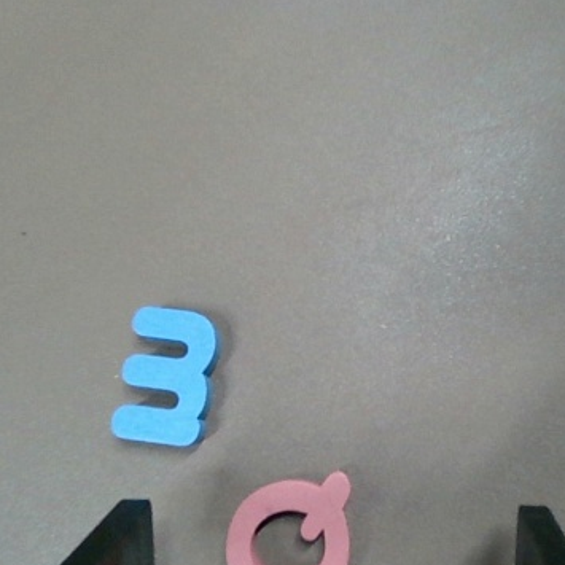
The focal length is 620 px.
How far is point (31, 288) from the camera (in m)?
0.180
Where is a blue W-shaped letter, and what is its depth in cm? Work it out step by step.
Location: (175, 427)
Edge pixels: (122, 369), (207, 383)
Apparent size = sqrt((207 - 122)**2 + (383 - 369)**2) = 86 px
True size ~ 2.4 cm
Depth = focal length * true size / apparent size = 620 * 2.4 / 86 = 17.3 cm
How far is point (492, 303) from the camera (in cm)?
18.0
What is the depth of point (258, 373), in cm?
17.5
